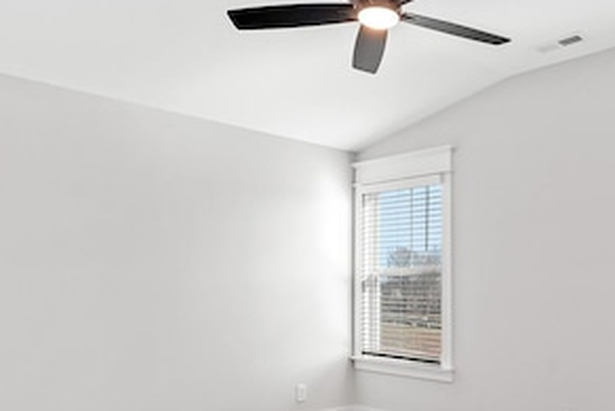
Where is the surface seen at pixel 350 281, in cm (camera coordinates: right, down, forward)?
(38, 65, 537)

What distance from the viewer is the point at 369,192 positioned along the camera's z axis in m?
5.37

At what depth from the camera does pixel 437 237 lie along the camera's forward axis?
478 cm

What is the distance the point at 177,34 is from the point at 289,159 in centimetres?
168

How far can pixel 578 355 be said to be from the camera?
371 centimetres

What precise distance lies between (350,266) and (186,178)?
5.27 feet

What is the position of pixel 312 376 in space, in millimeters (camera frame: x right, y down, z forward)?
(51, 1369, 5034)

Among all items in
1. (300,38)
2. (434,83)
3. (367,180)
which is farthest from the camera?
(367,180)

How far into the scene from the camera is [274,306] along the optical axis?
16.0 ft

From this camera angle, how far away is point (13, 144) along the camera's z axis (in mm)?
3909

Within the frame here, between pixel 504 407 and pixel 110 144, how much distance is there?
10.0 ft

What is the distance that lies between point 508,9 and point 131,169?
246 cm

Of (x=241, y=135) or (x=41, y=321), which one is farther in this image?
(x=241, y=135)

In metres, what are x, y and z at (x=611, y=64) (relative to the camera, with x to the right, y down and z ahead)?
(1.83, -0.85, 3.76)

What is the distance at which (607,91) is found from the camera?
376cm

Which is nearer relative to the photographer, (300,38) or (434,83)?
(300,38)

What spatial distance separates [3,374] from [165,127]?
1.78 meters

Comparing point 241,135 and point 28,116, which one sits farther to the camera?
point 241,135

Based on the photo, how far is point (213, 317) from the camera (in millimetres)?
4554

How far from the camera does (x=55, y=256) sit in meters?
3.97

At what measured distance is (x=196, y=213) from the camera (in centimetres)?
455

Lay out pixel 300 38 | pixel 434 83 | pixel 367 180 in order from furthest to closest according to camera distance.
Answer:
pixel 367 180
pixel 434 83
pixel 300 38

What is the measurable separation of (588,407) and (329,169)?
275 centimetres
